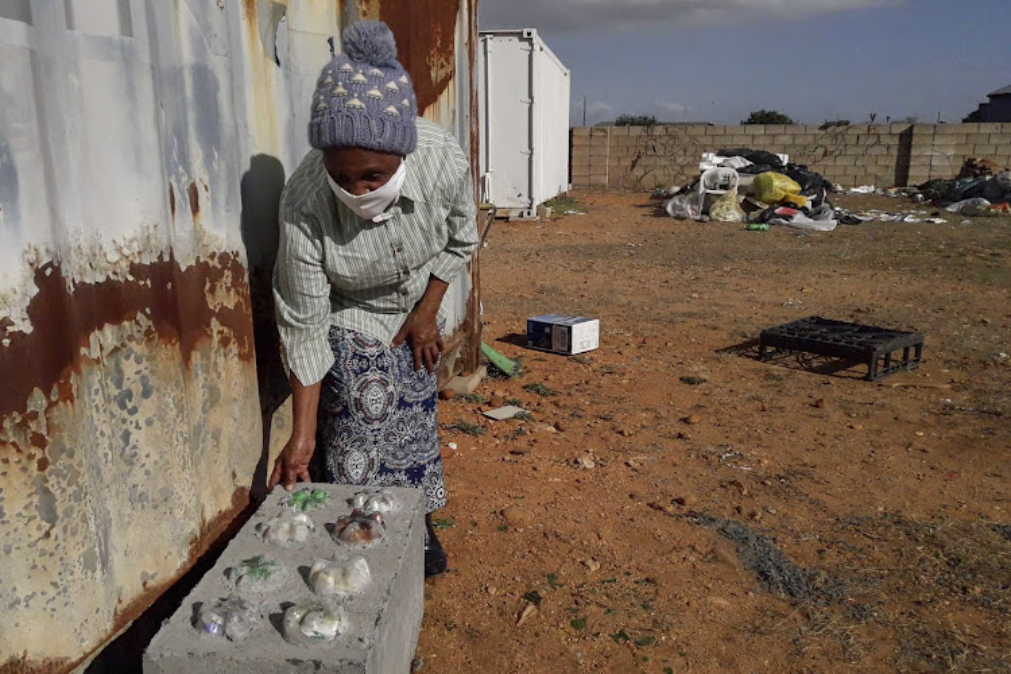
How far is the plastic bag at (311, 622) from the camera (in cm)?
160.2
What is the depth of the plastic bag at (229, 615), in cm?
160.0
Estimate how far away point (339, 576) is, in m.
1.756
